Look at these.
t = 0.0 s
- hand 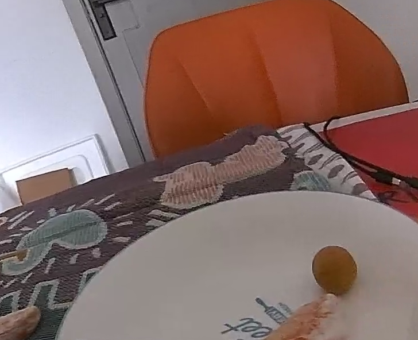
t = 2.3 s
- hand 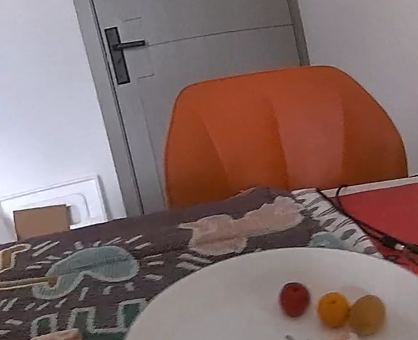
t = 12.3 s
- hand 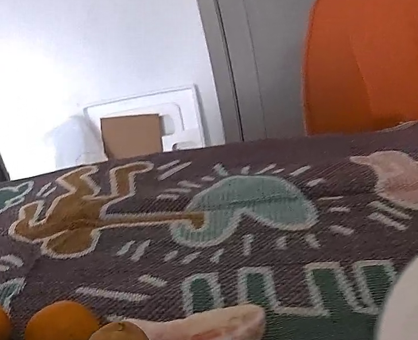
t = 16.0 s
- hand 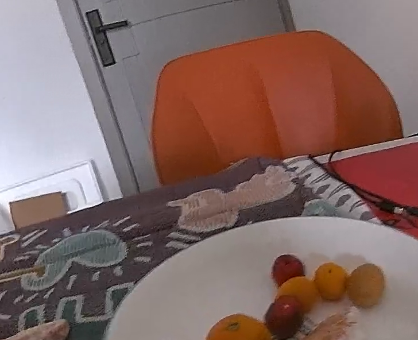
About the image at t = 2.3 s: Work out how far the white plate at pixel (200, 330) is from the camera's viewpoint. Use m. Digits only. 0.279
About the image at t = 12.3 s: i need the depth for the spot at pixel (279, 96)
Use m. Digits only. 1.637
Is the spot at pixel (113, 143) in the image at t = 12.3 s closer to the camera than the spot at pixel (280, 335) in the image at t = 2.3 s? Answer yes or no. No.
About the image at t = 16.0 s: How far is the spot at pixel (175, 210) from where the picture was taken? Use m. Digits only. 0.454
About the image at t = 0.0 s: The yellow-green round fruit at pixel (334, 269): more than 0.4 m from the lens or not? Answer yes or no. No.
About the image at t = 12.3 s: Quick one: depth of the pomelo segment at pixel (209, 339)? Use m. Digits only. 0.200
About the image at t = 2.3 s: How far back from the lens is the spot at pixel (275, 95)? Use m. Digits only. 0.853
